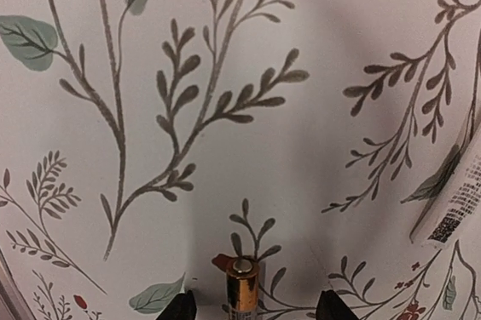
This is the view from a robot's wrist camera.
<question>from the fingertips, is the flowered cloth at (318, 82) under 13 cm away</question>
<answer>Yes</answer>
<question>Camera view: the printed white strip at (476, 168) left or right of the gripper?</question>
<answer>Right</answer>
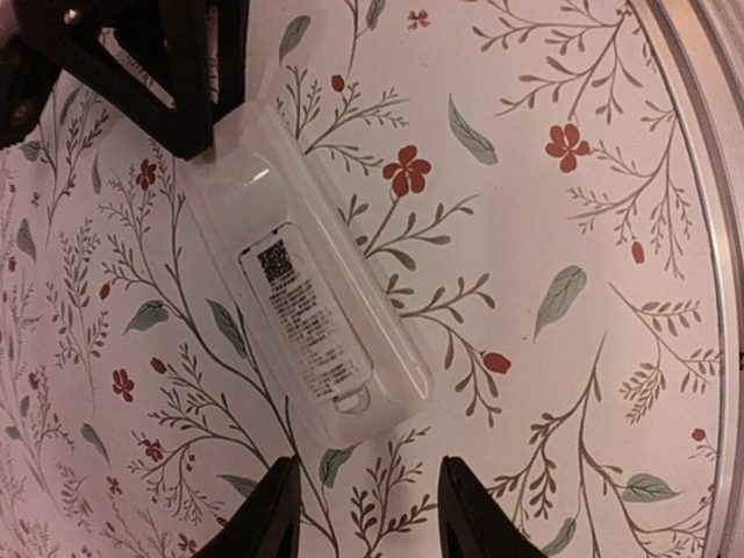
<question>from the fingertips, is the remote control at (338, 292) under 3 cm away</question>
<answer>No</answer>
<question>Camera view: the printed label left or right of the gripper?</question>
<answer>Left</answer>
